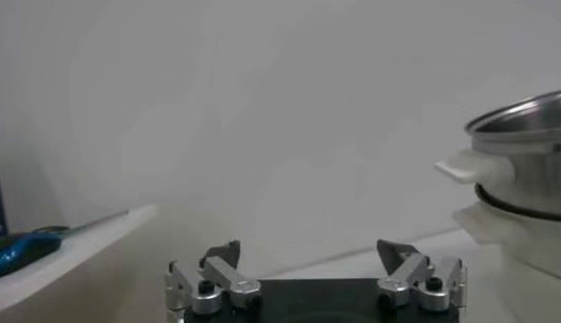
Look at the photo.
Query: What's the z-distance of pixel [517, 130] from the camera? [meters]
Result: Looks like 0.403 meters.
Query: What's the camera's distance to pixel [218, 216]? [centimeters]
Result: It's about 68.7 centimeters away.
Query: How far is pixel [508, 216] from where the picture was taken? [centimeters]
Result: 29.7 centimeters.
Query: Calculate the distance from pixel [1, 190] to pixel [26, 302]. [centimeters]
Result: It's about 27.3 centimeters.
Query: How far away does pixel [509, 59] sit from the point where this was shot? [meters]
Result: Looks like 0.589 meters.
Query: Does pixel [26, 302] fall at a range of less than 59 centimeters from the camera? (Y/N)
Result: N
